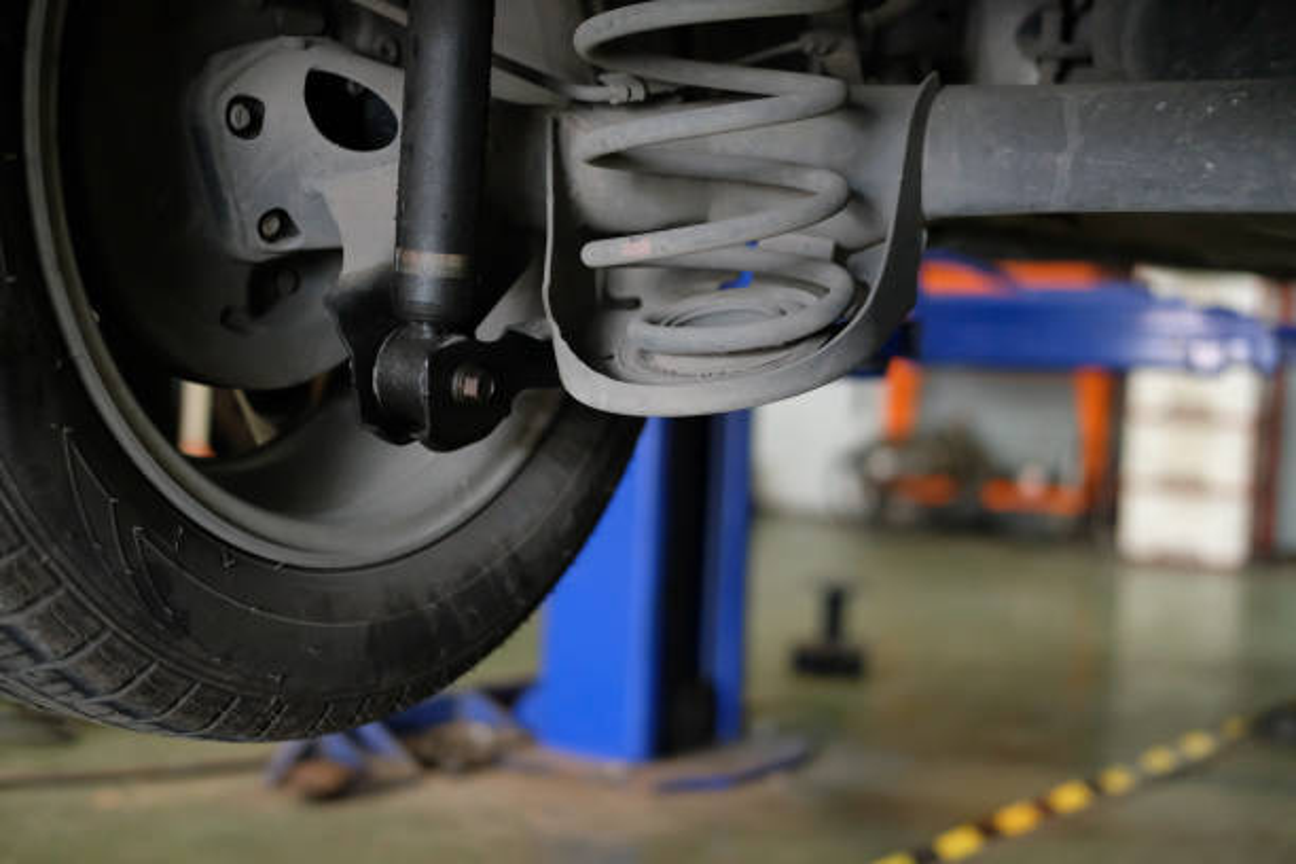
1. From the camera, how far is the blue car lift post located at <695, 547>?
~144.5 inches
